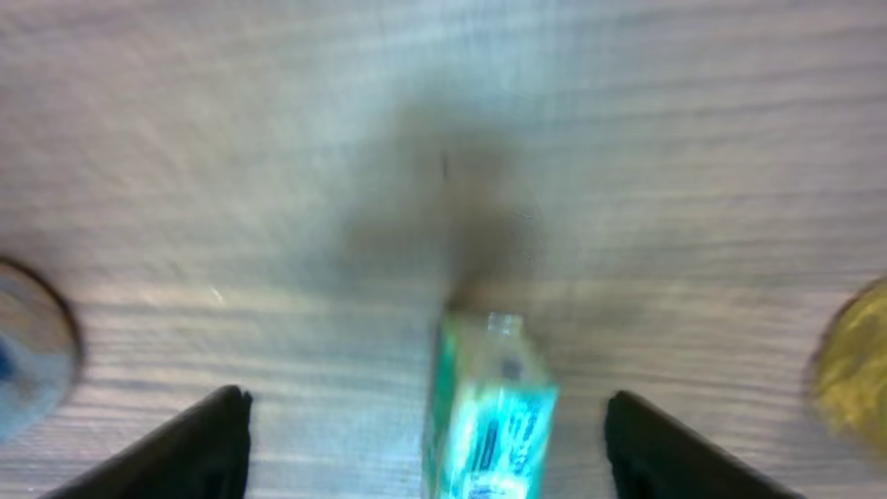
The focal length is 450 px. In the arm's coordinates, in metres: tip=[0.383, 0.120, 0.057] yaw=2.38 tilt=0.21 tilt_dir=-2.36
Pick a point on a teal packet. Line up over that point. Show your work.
Teal packet: pixel (494, 395)
Spot straight below the gripper: (439, 307)
Gap right in the picture ~ 0.013 m
Gap up in the picture ~ -0.004 m
Picture right, in the arm's axes = (cos(yaw), sin(yaw)) = (cos(2.38), sin(2.38)) = (-0.724, 0.690)
Picture up, in the arm's axes = (-sin(yaw), cos(yaw)) = (-0.690, -0.724)
Move = gap right * picture right + gap up * picture up = 0.013 * (-0.724, 0.690) + (-0.004) * (-0.690, -0.724) = (-0.007, 0.012) m
Goal = tip + move = (0.383, 0.120) + (-0.007, 0.012) = (0.376, 0.132) m
Distance to move = sqrt((-0.007)**2 + 0.012**2) = 0.014 m
Lined up before the move (within 0.02 m)? 0.014 < 0.02, so yes
